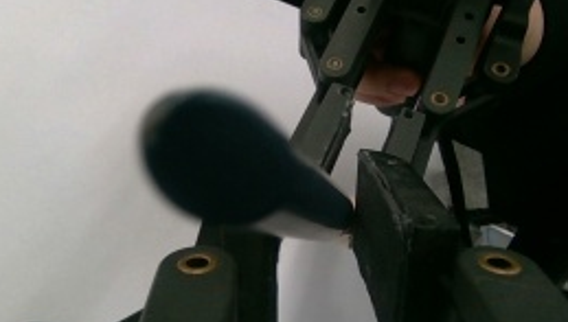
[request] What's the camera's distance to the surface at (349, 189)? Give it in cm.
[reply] About 33.0cm.
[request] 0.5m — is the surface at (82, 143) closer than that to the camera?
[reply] Yes.
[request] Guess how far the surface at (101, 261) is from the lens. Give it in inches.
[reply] About 9.0in.
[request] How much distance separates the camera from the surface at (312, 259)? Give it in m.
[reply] About 0.276m.
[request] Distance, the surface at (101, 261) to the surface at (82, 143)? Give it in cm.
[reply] About 8.6cm.
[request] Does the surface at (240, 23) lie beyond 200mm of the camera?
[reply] Yes.
